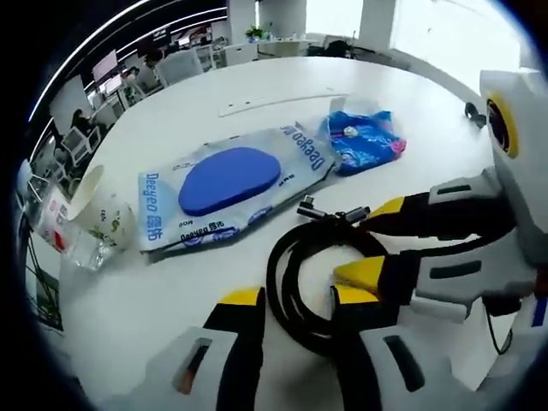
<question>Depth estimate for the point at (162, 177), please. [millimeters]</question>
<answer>about 172 mm</answer>
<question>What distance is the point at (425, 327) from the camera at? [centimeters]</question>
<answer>about 10.2 cm</answer>
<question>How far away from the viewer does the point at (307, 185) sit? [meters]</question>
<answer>about 0.171 m</answer>
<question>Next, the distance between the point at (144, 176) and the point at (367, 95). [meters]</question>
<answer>about 0.481 m</answer>
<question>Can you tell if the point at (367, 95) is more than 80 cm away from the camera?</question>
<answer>no</answer>
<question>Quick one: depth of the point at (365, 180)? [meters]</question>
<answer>about 0.193 m</answer>
